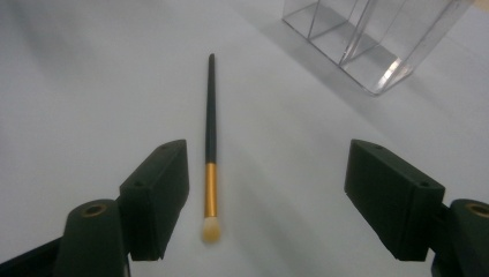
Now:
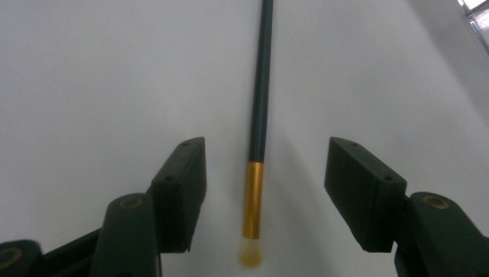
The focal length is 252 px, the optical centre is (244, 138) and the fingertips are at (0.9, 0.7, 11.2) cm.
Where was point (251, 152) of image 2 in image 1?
[206, 156]
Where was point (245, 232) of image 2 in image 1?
[205, 214]
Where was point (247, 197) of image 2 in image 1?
[205, 189]
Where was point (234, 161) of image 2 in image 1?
[195, 162]
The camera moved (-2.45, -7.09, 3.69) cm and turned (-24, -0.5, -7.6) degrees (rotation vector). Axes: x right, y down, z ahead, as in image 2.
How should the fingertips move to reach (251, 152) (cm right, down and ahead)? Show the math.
In image 1: (206, 156)
Lens distortion: small
With the camera's turn undone = (206, 156) rotated by (24, 0.5, 7.6) degrees = (211, 41)
Parallax in y = 41 - 152 = -111 px
Pixels from centre = 41 - 138 = -97 px
Depth = (focal length · move down - pixels from centre · move ahead) / parallax = (252 · (-7.09) - (-97) · 3.69) / (-111) = (-1786.68 - (-357.93)) / (-111) = -1428.75 / (-111) = 12.9 cm
Right of the camera = (x - centre x) · depth / focal length = (251 - 244) · 12.9 / 252 = 0.4 cm
Down from the camera = (y - centre y) · depth / focal length = (152 - 138) · 12.9 / 252 = 0.7 cm
Offset = (right, down, depth) - fingertips = (0.4, 0.7, 12.9) - (0.9, 0.7, 11.2) = (-0.5, 0.0, 1.7) cm
Is that point where the fingertips would close? no
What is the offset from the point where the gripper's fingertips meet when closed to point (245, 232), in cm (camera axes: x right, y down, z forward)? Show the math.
In image 1: (205, 214)
Lens distortion: small
With the camera's turn undone = (205, 214) rotated by (24, 0.5, 7.6) degrees = (206, 101)
Parallax in y = 101 - 232 = -131 px
Pixels from centre = 101 - 138 = -37 px
Depth = (focal length · move down - pixels from centre · move ahead) / parallax = (252 · (-7.09) - (-37) · 3.69) / (-131) = (-1786.68 - (-136.53)) / (-131) = -1650.15 / (-131) = 12.6 cm
Right of the camera = (x - centre x) · depth / focal length = (245 - 244) · 12.6 / 252 = 0.0 cm
Down from the camera = (y - centre y) · depth / focal length = (232 - 138) · 12.6 / 252 = 4.7 cm
Offset = (right, down, depth) - fingertips = (0.0, 4.7, 12.6) - (0.9, 0.7, 11.2) = (-0.9, 4.0, 1.4) cm
Is that point where the fingertips would close? no
